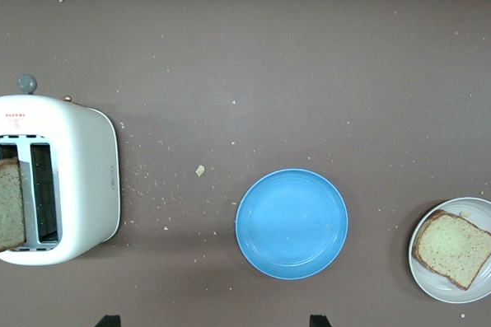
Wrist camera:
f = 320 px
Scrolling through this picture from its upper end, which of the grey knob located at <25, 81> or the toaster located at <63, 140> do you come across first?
the grey knob

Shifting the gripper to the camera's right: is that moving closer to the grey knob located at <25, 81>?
no

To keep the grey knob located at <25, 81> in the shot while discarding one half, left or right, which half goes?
right

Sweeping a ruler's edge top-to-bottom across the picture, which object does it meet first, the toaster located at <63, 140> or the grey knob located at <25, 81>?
the grey knob

